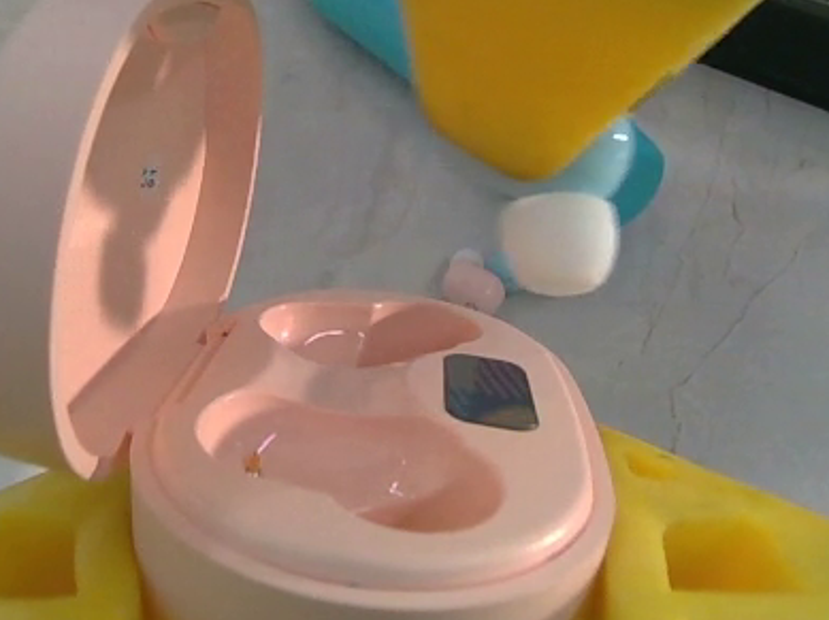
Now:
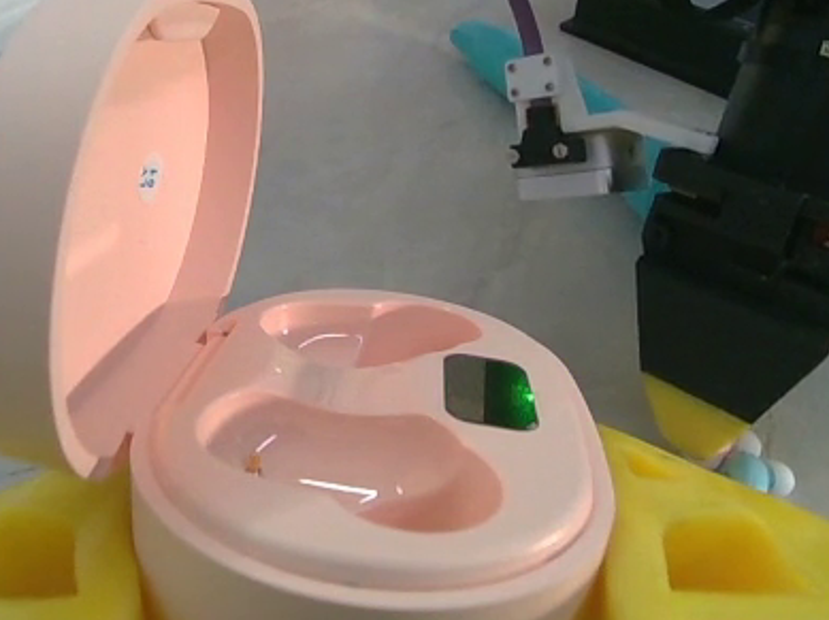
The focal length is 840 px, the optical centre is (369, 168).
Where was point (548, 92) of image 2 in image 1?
moved
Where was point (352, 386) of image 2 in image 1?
moved
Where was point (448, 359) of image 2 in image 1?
on the gripper
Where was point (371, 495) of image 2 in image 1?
moved
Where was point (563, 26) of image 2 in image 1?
out of view
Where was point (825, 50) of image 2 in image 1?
out of view
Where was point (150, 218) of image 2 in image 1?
moved
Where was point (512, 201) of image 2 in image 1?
[365, 167]
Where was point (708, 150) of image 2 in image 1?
moved
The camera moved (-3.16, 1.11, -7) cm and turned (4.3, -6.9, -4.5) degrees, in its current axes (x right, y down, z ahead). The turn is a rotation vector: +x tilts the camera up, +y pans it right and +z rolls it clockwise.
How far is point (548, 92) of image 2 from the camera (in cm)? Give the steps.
In image 1: it moved, so can't triangulate
Depth by eye ≈ 29.6 cm
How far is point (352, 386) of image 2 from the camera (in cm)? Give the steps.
In image 1: it moved, so can't triangulate
Depth by eye ≈ 8.1 cm
